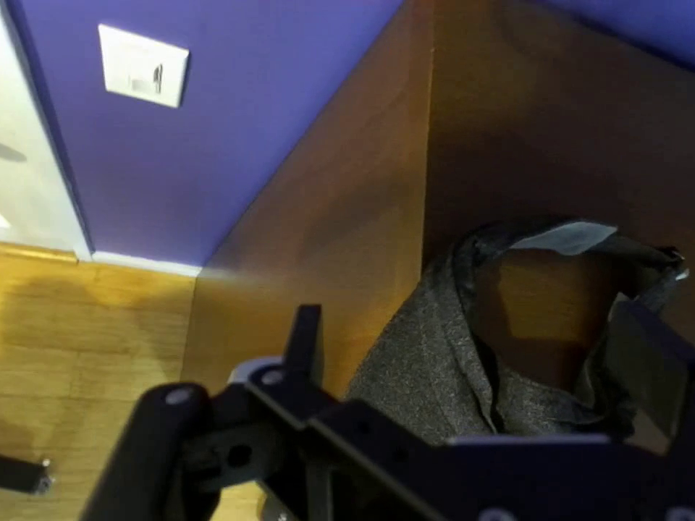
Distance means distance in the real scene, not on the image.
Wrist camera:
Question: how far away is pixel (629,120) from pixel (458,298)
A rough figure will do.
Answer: 25 centimeters

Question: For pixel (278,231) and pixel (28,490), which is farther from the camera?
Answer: pixel (28,490)

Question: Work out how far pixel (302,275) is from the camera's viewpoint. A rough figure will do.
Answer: 56 centimeters

